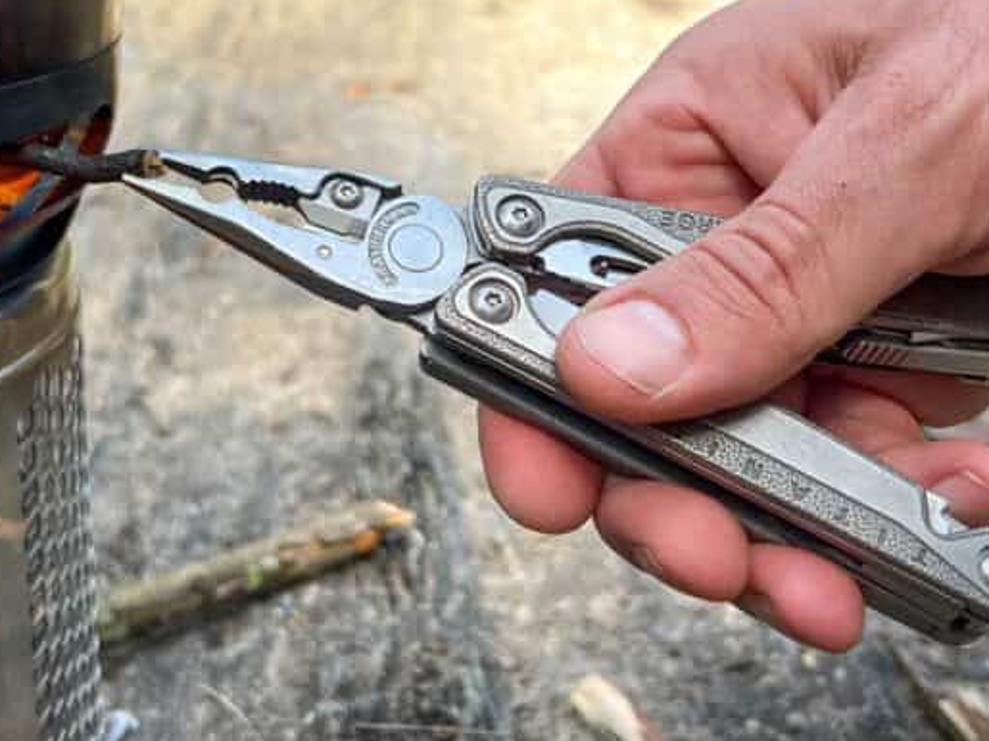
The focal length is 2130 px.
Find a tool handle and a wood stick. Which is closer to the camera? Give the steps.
Tool handle: at (747, 471), depth ≈ 32.4 cm
Wood stick: at (248, 571), depth ≈ 51.6 cm
Depths: 32.4 < 51.6
Answer: tool handle
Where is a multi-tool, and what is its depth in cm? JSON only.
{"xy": [546, 281], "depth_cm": 33.7}
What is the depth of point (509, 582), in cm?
53.1
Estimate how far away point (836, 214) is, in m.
0.310
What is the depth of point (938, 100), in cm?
31.6
